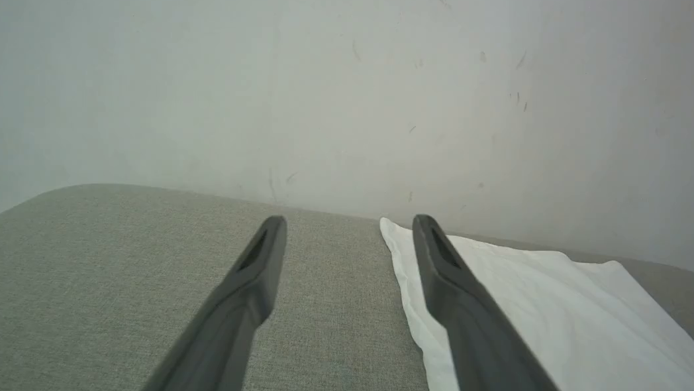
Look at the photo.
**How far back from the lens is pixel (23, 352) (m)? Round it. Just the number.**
0.22

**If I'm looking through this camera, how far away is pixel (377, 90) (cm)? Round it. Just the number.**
57

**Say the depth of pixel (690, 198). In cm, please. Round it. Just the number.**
61

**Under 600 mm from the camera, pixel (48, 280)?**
Yes.

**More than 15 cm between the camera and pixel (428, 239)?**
No.

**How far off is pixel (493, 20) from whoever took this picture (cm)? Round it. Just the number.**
52

